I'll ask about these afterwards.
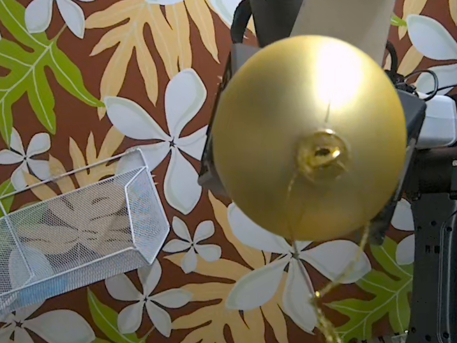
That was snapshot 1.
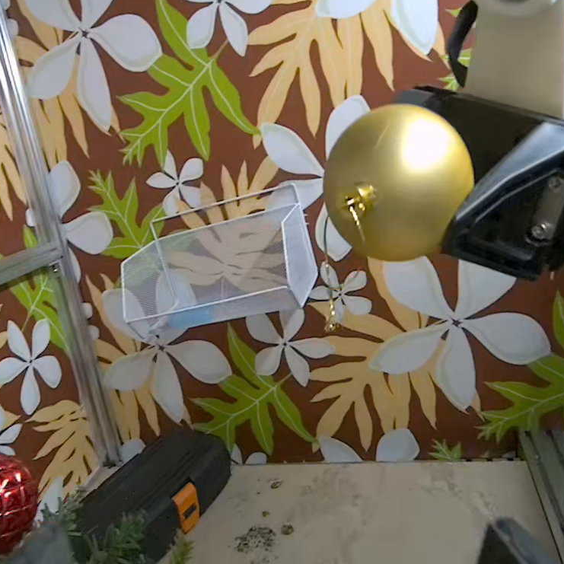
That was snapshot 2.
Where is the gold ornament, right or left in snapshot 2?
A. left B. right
B
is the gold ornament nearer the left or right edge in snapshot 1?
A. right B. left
A
